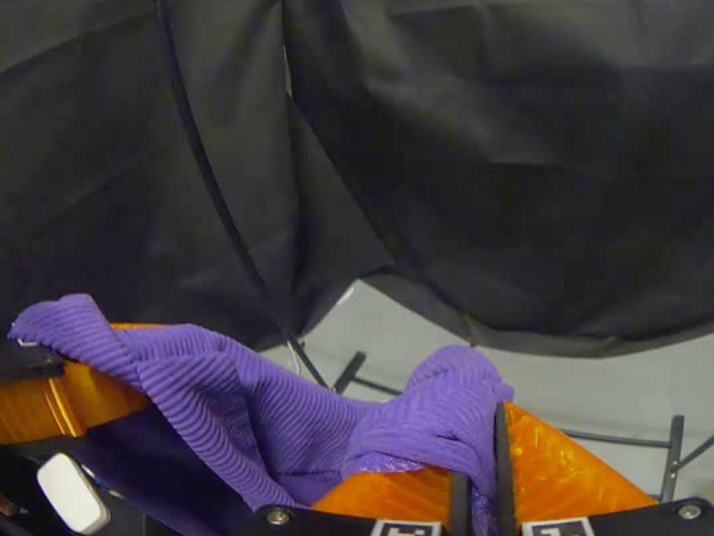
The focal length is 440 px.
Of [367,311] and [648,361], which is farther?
[367,311]

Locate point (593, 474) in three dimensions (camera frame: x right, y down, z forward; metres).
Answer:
(0.056, 0.065, 0.088)

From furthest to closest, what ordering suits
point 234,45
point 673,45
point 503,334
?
point 503,334 → point 234,45 → point 673,45

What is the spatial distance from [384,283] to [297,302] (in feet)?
0.890

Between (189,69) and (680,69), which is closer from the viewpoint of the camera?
(680,69)

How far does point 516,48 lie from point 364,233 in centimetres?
69.4

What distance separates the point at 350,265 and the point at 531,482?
44.83 inches

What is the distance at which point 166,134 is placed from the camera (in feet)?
2.671

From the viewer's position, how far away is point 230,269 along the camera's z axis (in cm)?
104.7

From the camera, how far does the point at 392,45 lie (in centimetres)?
75.1

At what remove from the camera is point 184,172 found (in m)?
0.878

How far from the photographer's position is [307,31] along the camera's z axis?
33.59 inches

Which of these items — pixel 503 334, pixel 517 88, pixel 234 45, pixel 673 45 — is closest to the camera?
pixel 673 45

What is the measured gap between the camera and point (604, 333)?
101.9cm

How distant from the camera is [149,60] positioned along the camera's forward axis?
70.5 cm

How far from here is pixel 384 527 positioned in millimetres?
75

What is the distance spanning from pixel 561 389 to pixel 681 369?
0.365 m

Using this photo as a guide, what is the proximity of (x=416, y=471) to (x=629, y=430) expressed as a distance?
113.9 centimetres

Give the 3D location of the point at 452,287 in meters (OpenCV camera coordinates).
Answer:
(0.253, 0.063, 1.120)

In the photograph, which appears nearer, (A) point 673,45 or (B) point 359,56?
(A) point 673,45

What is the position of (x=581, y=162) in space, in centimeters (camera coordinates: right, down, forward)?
(40.4, -21.5, 67.6)

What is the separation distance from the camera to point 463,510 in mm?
85

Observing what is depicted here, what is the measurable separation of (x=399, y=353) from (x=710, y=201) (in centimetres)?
96.0
